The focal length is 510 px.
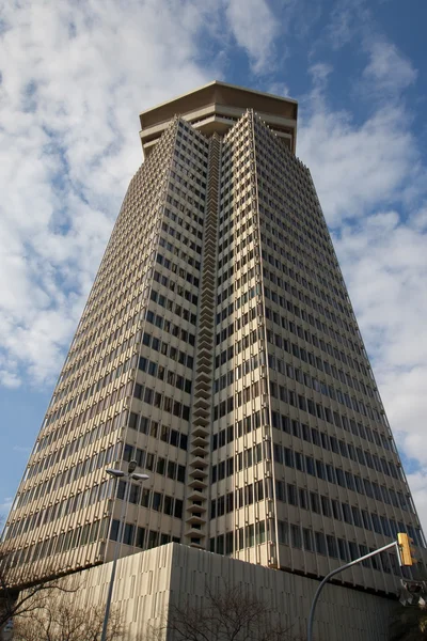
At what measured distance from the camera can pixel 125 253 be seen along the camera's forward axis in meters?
77.8

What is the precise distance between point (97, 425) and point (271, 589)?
25062mm

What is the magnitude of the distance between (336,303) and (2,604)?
55067mm

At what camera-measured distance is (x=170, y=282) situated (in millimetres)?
68000

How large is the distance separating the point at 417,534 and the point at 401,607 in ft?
41.0

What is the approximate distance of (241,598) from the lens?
3397cm

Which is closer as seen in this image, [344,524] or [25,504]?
[344,524]

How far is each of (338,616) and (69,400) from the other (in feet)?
128

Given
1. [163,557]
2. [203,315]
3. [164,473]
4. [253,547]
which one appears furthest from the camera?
[203,315]

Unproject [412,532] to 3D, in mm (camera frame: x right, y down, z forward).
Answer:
(20394, 21706, 52438)

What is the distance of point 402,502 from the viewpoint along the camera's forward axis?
5472 cm

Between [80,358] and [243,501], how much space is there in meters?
32.8

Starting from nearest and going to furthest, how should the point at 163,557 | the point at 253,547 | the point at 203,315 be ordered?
the point at 163,557
the point at 253,547
the point at 203,315

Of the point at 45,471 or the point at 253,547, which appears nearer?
the point at 253,547

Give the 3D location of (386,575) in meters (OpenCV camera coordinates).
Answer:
(15.46, 22.69, 45.62)

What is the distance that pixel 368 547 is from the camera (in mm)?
47125

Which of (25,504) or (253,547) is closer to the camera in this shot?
(253,547)

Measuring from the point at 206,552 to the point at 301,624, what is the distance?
9.00 metres

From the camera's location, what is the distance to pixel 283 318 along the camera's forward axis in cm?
6219

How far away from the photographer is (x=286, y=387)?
54375mm

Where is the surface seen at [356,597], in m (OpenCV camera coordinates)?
(11.66, 22.66, 41.88)

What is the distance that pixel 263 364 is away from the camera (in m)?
54.2

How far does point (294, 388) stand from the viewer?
5506 centimetres
